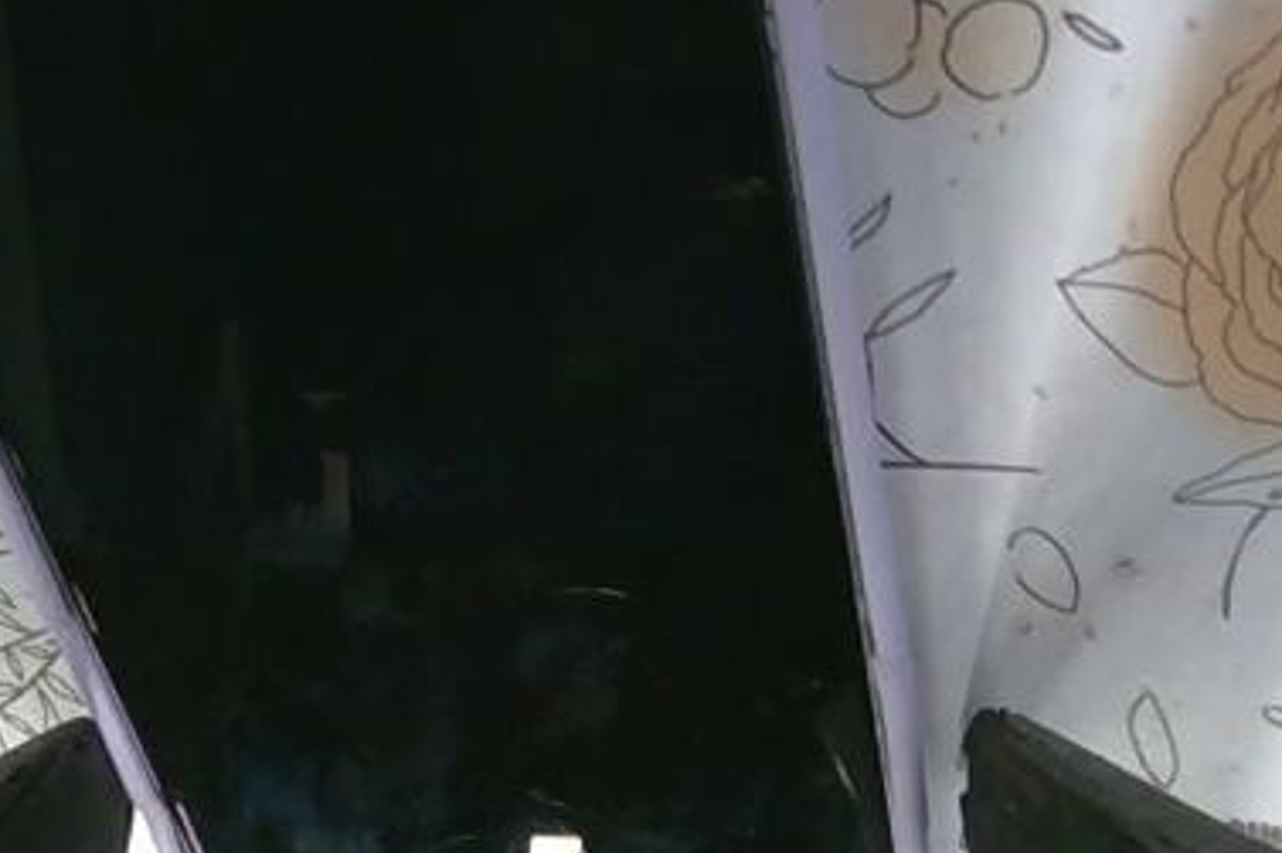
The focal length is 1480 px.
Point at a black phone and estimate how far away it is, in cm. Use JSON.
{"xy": [300, 45], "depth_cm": 10.9}
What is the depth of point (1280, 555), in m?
0.139
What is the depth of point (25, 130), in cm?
11.2
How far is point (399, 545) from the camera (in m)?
0.130
